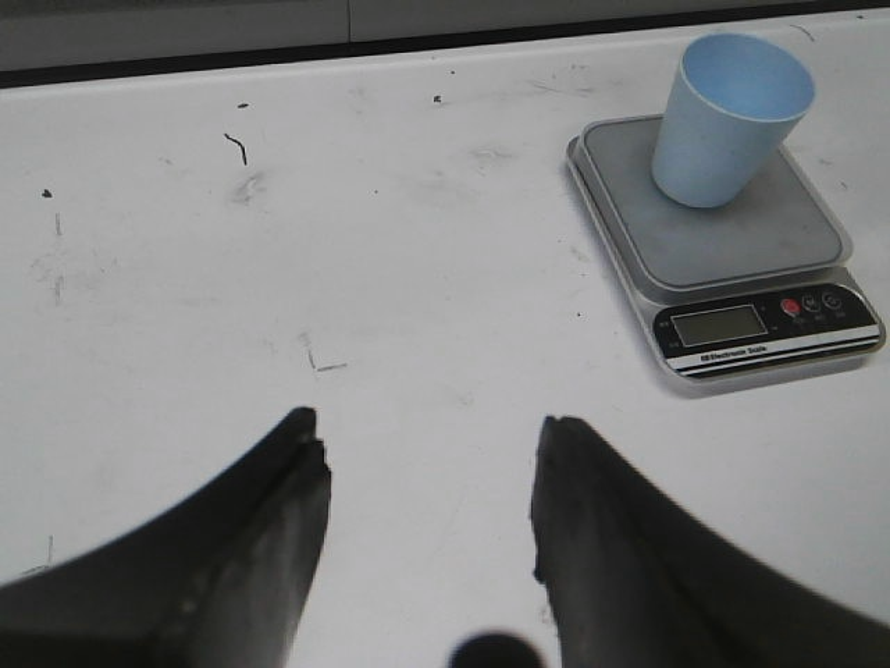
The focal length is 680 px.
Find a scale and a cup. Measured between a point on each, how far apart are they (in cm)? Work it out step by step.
Scale: at (740, 288), depth ≈ 41.5 cm
Cup: at (740, 93), depth ≈ 40.9 cm
Gap across the image ≈ 11.6 cm
Depth gap = 41.5 - 40.9 = 0.6 cm
Total distance = √(gap across the image² + depth gap²) = √(11.6² + 0.6²) = 11.6 cm
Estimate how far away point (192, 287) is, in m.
0.42
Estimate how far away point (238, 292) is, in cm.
41.7
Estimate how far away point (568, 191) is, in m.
0.49
